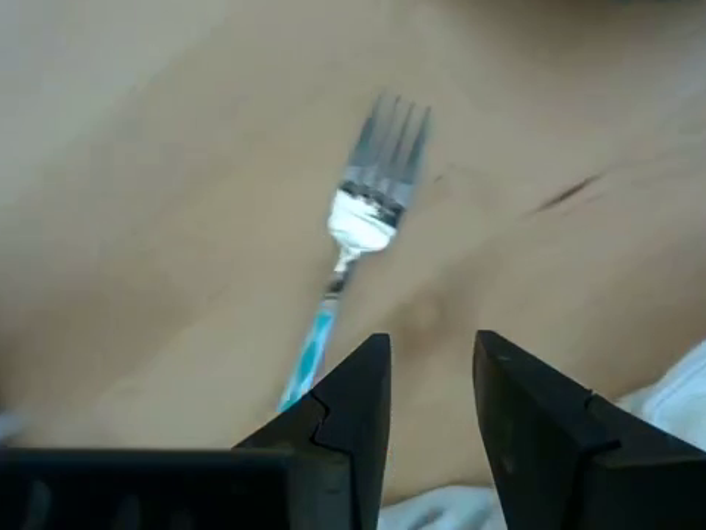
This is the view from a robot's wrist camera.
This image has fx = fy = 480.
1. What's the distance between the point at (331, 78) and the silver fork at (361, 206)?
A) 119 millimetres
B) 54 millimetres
B
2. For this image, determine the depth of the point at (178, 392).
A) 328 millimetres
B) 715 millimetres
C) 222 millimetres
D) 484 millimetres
C
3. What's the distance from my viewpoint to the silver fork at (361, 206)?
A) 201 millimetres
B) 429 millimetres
A
